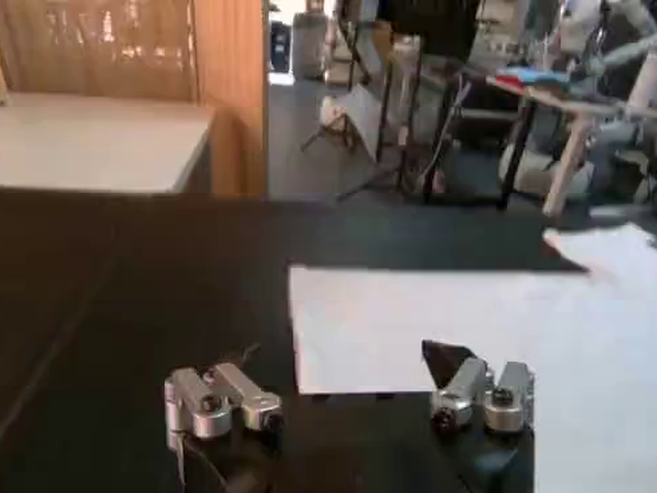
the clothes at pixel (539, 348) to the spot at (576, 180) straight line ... 296 cm
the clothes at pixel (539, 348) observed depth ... 42 cm
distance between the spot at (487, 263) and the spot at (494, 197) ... 259 cm
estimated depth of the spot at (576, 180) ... 295 cm
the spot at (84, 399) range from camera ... 33 cm
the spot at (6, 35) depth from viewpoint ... 114 cm
